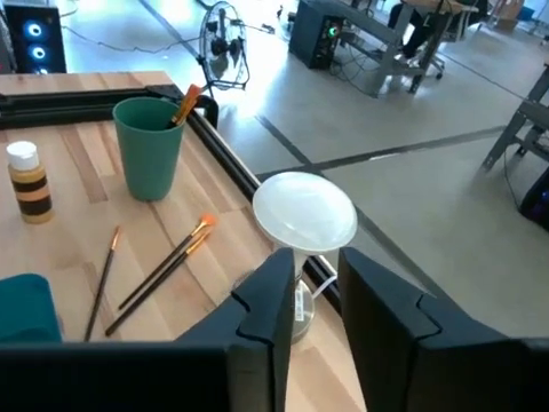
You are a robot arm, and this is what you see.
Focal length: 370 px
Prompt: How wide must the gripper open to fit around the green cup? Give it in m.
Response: roughly 0.08 m

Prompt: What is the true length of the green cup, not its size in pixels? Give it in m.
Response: roughly 0.13 m

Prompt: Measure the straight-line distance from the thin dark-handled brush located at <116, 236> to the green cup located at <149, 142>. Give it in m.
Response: roughly 0.12 m

